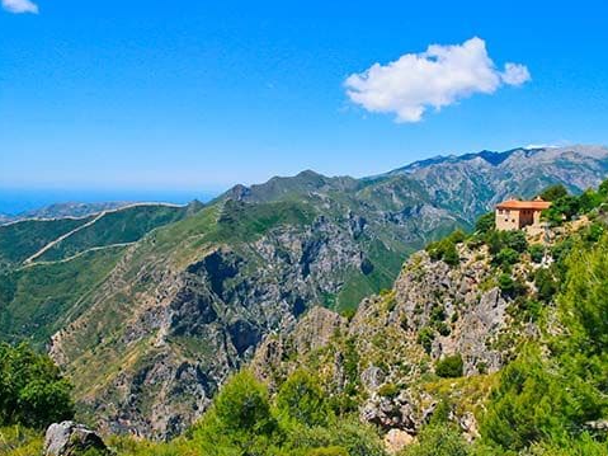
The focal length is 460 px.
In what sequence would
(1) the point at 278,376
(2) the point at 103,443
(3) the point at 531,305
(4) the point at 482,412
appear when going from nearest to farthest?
(2) the point at 103,443 < (4) the point at 482,412 < (3) the point at 531,305 < (1) the point at 278,376

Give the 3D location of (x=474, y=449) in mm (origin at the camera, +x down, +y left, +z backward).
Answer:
(8157, -6345, -16147)

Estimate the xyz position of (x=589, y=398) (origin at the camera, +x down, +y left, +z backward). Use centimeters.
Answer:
(521, -877, -1304)

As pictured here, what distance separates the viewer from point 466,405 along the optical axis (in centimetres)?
2706

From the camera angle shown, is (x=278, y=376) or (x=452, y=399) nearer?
(x=452, y=399)

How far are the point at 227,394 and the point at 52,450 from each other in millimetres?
8352

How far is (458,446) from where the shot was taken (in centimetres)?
1523

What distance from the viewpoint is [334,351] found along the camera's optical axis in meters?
54.7

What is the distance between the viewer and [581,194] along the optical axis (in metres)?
63.3

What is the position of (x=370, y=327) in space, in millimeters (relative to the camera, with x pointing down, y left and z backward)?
(12787, -8838, -57839)

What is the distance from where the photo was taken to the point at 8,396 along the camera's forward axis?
924 inches

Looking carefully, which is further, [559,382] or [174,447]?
[174,447]

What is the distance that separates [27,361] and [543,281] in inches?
1543

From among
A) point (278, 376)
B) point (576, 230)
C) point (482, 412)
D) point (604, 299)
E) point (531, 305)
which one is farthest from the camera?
point (278, 376)

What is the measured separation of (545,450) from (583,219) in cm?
5338

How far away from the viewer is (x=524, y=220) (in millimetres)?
62928

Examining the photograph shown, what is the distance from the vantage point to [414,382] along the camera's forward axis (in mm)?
40461

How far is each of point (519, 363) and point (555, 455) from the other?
1541 cm

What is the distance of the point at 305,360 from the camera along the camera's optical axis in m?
58.2

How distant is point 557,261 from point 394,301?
2200 cm

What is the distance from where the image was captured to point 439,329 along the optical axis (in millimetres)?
49236

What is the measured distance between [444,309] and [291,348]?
77.9 ft

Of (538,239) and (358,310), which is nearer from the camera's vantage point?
(538,239)
